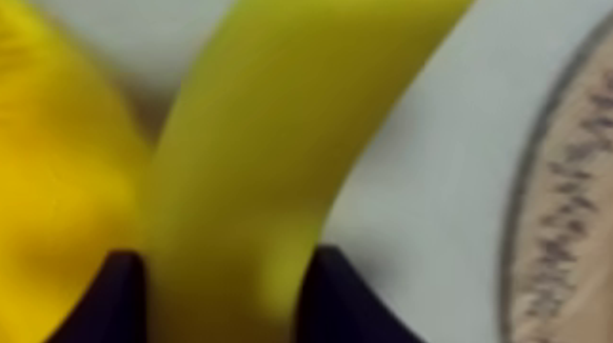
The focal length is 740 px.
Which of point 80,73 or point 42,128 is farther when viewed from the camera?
point 42,128

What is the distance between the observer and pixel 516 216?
34.5 centimetres

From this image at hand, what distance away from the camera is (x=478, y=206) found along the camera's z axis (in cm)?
35.1

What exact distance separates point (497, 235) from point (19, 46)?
250 mm

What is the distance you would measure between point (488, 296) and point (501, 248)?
24mm

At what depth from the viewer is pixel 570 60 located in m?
0.339

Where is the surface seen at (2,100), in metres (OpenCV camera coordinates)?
(-0.161, -0.037, 0.367)

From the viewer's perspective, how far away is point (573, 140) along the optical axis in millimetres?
329

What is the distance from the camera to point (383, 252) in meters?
0.361

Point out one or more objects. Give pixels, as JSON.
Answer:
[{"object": "banana", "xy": [334, 73]}]

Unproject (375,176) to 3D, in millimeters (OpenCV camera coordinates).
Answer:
(34, 2, 360)

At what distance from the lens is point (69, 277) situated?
1.235 feet

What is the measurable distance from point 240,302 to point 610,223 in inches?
10.25

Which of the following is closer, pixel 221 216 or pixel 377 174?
pixel 221 216

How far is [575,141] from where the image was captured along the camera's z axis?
0.329 meters

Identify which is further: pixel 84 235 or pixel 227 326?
pixel 84 235

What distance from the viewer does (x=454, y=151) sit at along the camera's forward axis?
1.156ft

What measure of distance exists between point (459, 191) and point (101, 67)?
197 millimetres
